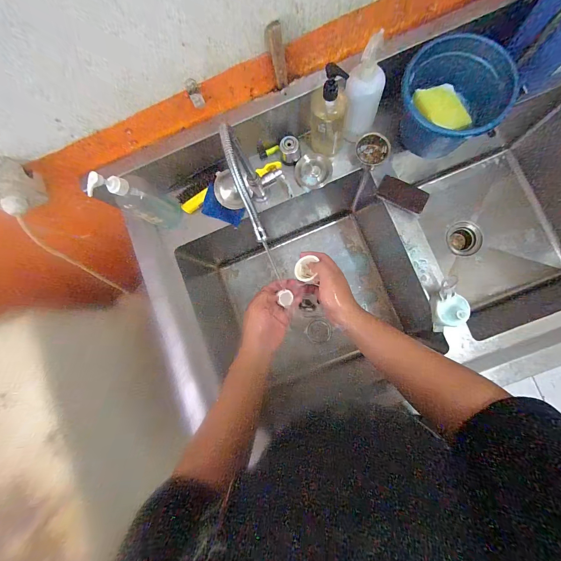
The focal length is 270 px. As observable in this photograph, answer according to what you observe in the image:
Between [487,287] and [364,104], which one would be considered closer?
[364,104]

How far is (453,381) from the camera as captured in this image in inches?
14.24

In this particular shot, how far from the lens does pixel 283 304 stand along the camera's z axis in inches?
19.61

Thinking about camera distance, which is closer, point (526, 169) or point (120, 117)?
point (120, 117)

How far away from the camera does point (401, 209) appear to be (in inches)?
22.71

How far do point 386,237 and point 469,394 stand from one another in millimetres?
562

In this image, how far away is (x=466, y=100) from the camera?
1.737ft

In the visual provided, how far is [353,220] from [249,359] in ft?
1.996

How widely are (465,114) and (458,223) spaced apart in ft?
1.362

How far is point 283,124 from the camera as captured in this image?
0.608 meters

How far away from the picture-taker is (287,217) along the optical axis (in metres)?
0.896

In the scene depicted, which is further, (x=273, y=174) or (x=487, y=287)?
(x=487, y=287)

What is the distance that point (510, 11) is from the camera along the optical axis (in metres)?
0.446

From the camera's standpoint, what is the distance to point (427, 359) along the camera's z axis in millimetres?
387

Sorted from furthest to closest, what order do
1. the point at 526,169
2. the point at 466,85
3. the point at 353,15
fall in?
the point at 526,169 → the point at 466,85 → the point at 353,15

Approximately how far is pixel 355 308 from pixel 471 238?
0.658 meters

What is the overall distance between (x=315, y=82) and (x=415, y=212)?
33.3 centimetres

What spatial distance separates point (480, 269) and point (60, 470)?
127.3 cm

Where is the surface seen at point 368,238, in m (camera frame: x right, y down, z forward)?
(0.288, -0.134, 0.858)

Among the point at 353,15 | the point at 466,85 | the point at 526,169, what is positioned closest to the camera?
the point at 353,15

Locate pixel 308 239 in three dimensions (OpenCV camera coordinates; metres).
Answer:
(0.100, -0.139, 0.921)

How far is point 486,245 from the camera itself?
845 millimetres

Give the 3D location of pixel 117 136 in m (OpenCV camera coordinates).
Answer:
(-0.303, -0.270, 0.523)
